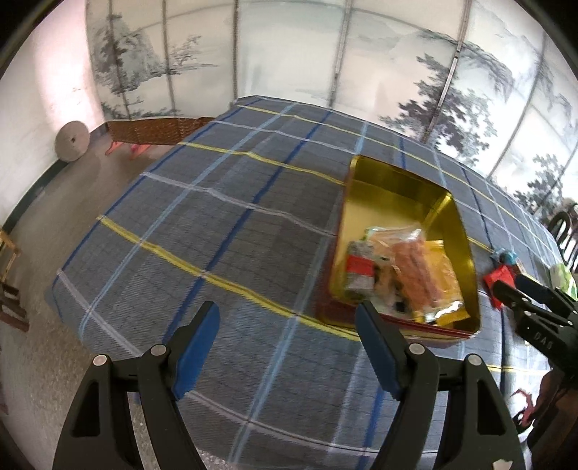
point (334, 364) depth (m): 0.176
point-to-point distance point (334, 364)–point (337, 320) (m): 0.042
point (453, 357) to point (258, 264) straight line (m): 0.250
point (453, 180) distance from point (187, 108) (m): 1.411
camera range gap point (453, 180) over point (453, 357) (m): 0.222
